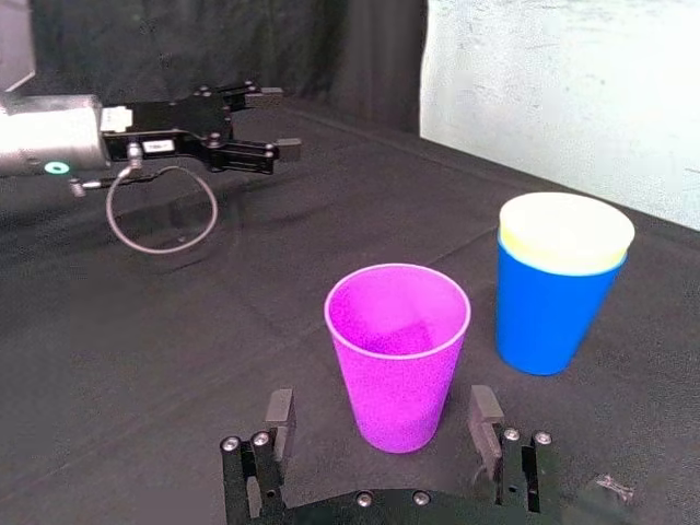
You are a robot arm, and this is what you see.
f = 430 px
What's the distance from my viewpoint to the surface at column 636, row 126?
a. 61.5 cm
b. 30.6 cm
a. 61.5 cm

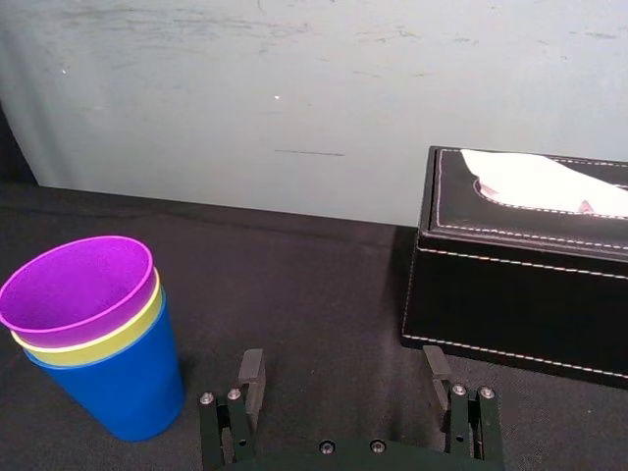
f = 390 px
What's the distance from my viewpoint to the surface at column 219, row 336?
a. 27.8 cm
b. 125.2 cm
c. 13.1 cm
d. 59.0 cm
a. 27.8 cm

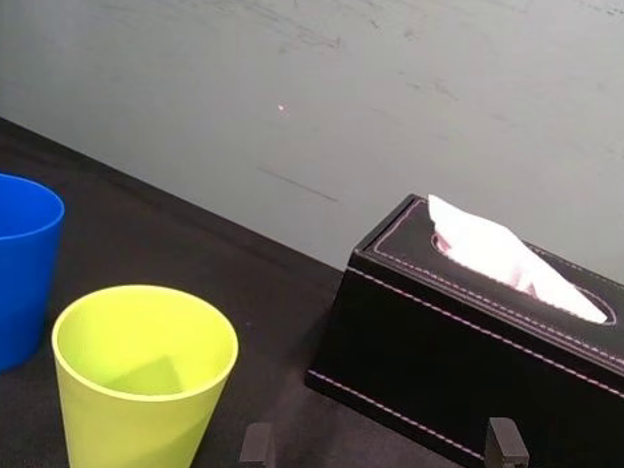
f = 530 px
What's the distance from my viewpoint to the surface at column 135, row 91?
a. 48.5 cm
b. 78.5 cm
b. 78.5 cm

